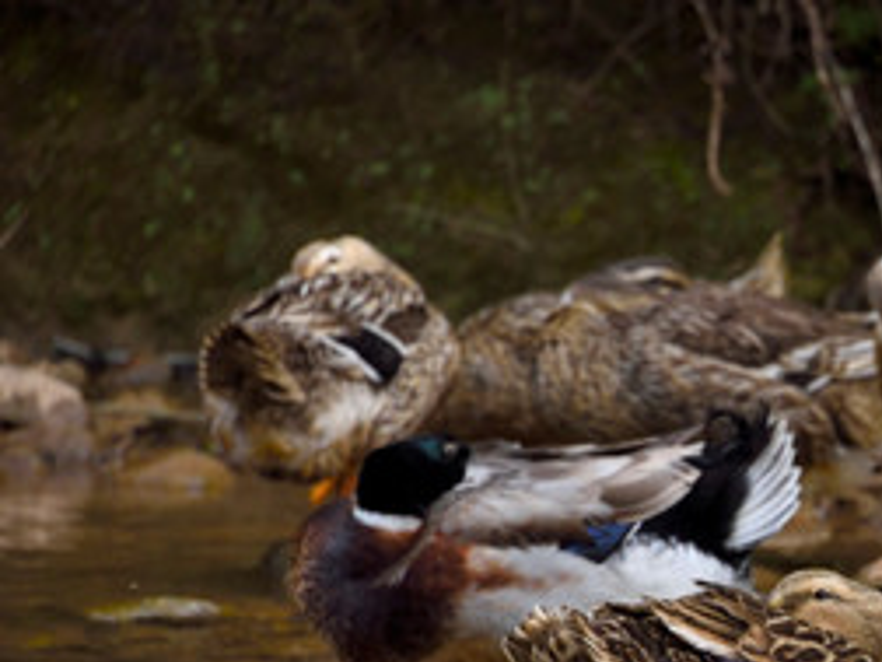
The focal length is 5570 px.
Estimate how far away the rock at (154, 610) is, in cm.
1522.7
